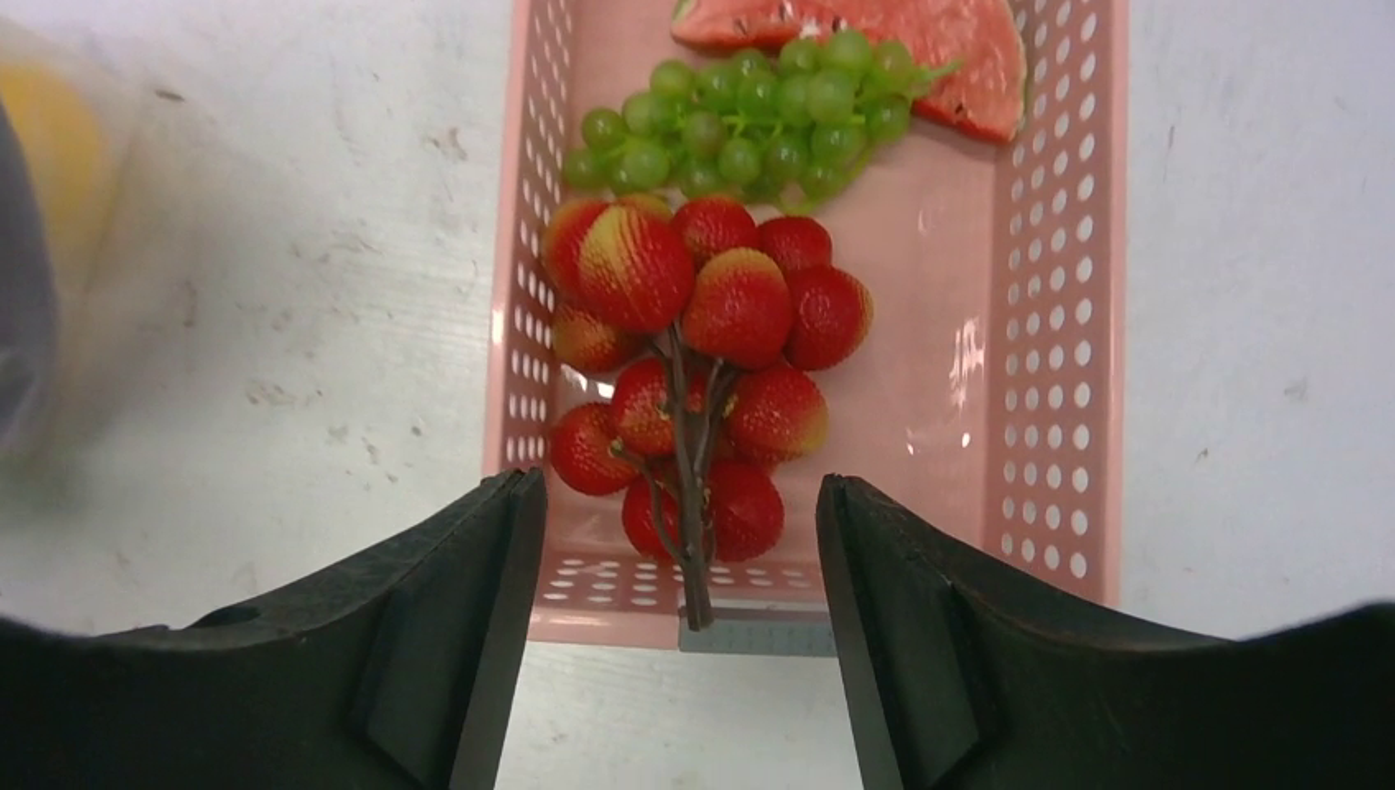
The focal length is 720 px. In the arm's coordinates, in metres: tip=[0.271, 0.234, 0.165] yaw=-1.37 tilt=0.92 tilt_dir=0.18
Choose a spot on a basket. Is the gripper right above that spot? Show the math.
Basket: pixel (976, 395)
Going straight down, the gripper lands at: (674, 464)
Gap right in the picture: about 0.136 m
Gap up in the picture: about 0.025 m
Picture right, in the arm's axes = (cos(yaw), sin(yaw)) = (cos(-1.37), sin(-1.37)) = (0.199, -0.980)
Picture up, in the arm's axes = (-sin(yaw), cos(yaw)) = (0.980, 0.199)
Move = gap right * picture right + gap up * picture up = 0.136 * (0.199, -0.980) + 0.025 * (0.980, 0.199) = (0.052, -0.128) m
New position = tip + move = (0.271, 0.234) + (0.052, -0.128) = (0.323, 0.106) m
Length of the move = sqrt(0.052^2 + (-0.128)^2) = 0.138 m
Lined up (within 0.02 m)? 0.138 >= 0.02, so no
